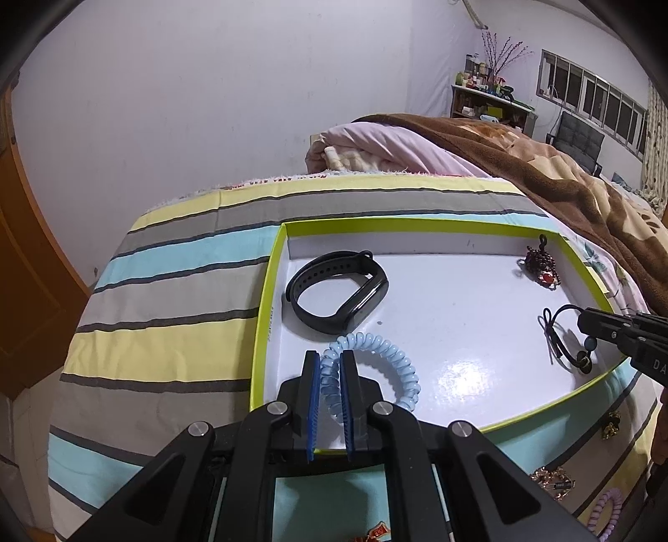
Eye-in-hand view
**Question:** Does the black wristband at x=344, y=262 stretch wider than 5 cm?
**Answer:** Yes.

